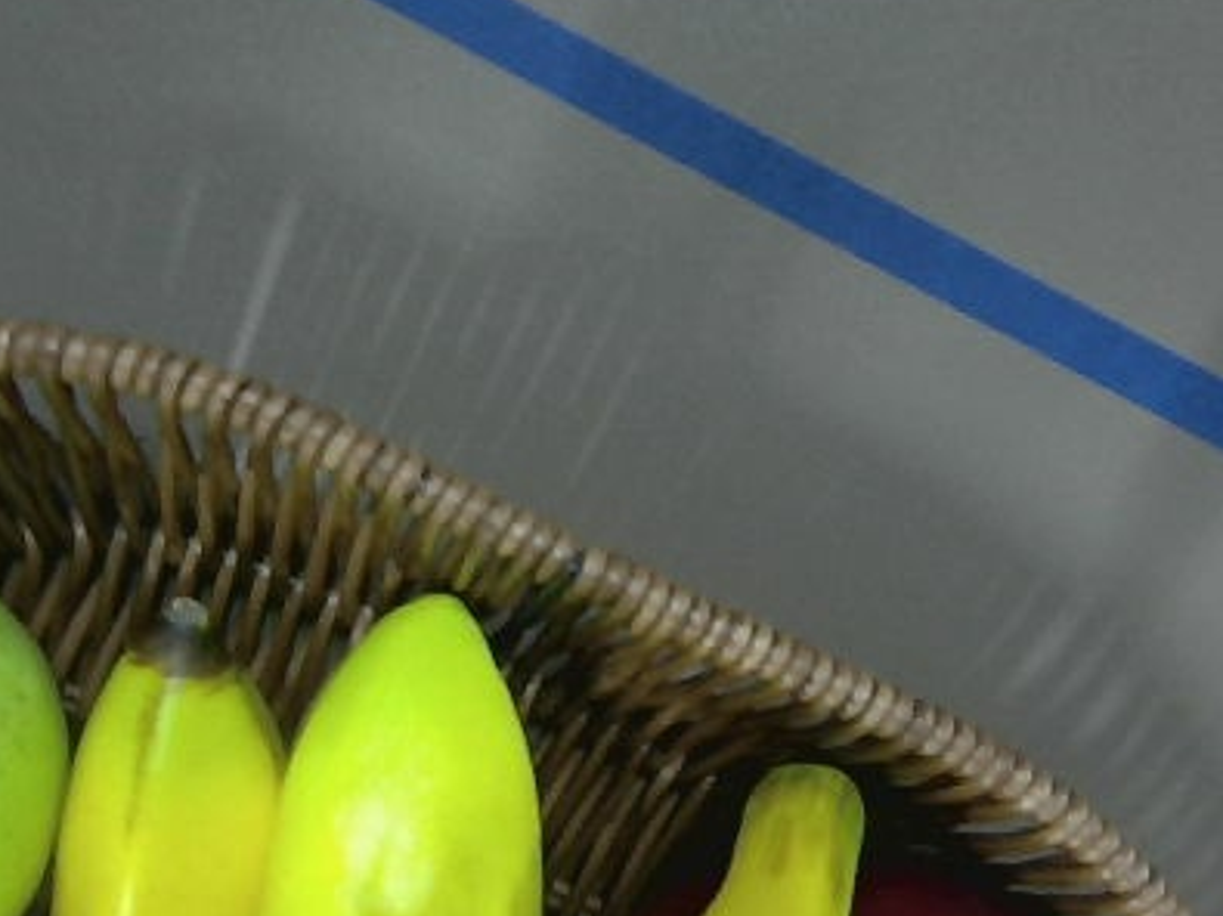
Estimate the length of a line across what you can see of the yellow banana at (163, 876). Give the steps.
True size ≈ 2.7 cm
Opposite edges: (57, 862), (260, 890)
Size in the image = √((260 − 57)² + (890 − 862)²) = 205 px
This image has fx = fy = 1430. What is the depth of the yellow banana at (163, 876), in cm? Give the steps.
Distance from the camera = focal length × true size ÷ size in the image = 1430 × 2.7 ÷ 205 = 18.8 cm
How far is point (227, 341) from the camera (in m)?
0.227
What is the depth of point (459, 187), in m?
0.222
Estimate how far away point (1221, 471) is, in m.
0.230
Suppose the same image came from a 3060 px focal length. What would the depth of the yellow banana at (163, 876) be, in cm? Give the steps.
Distance from the camera = focal length × true size ÷ size in the image = 3060 × 2.7 ÷ 205 = 40.3 cm
